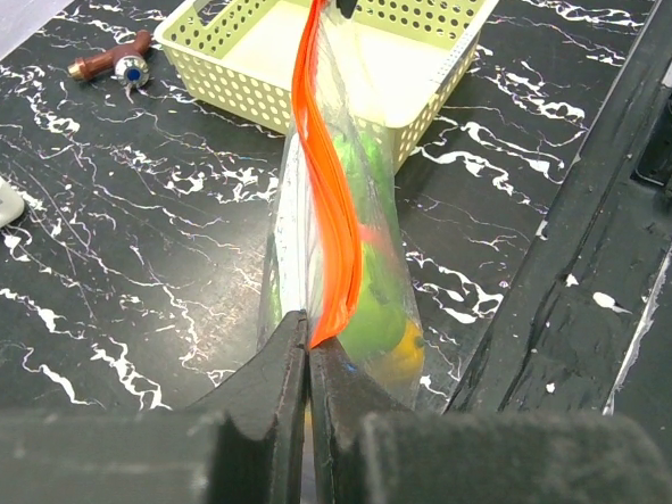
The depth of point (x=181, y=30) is 52.3 centimetres.
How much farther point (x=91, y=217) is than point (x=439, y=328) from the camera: 8.9 centimetres.
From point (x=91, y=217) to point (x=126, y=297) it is 10.9 centimetres.
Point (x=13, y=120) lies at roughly 58.3 centimetres from the camera.
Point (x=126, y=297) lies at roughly 44.7 centimetres from the camera.
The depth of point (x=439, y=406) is 37.8 centimetres.
